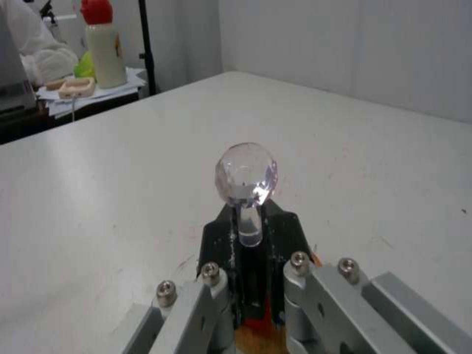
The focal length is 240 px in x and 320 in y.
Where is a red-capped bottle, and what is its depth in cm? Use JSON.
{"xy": [103, 44], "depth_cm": 64.7}
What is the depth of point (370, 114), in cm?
34.0
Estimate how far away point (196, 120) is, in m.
0.366
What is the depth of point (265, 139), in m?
0.308
